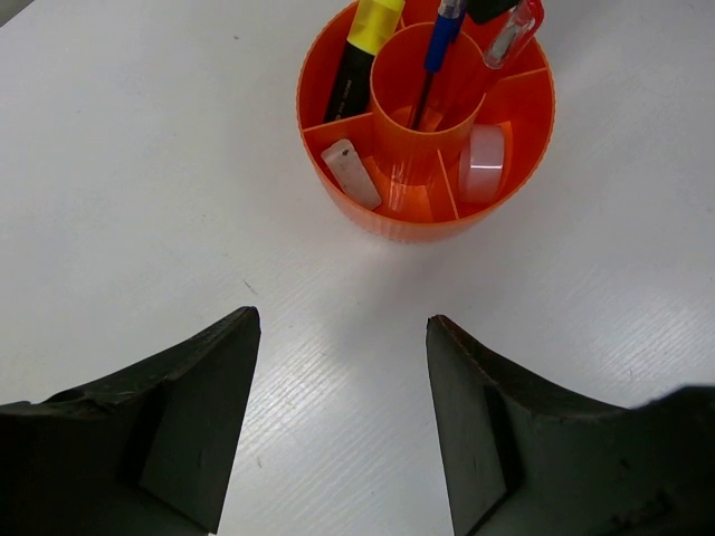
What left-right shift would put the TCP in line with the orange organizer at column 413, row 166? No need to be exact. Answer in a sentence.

With respect to the gripper tips, the lateral displacement of the orange organizer at column 413, row 166 is 40 millimetres right.

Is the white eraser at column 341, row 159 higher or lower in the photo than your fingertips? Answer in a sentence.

The white eraser at column 341, row 159 is higher in the photo.

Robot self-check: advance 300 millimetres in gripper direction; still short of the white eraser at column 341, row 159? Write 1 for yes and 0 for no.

0

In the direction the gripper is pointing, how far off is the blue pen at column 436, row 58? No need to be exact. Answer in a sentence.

Along the gripper's pointing direction, the blue pen at column 436, row 58 lies ahead of the fingertips by 156 millimetres.

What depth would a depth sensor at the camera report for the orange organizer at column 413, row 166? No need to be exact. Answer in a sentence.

The orange organizer at column 413, row 166 is at a depth of 274 millimetres.

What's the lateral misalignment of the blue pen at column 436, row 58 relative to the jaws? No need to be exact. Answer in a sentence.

With respect to the gripper tips, the lateral displacement of the blue pen at column 436, row 58 is 47 millimetres right.

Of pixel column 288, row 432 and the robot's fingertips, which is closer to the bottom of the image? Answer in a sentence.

Pixel column 288, row 432 is closer to the bottom edge than the robot's fingertips.

